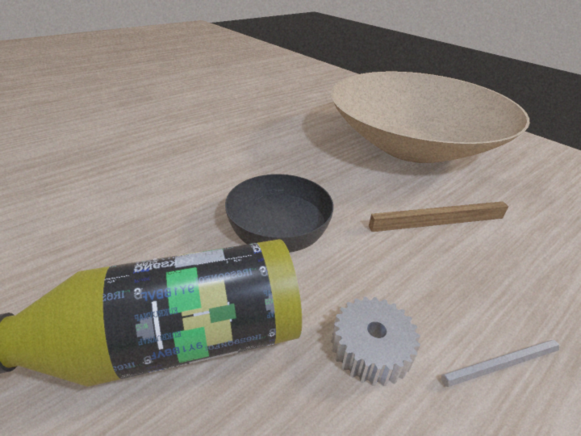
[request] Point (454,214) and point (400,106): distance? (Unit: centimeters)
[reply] 22.9
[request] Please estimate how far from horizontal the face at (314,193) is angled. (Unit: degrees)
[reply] 75
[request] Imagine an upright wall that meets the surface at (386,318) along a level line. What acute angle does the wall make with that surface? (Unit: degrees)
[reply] 90
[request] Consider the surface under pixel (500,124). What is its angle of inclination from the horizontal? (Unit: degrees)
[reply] 44
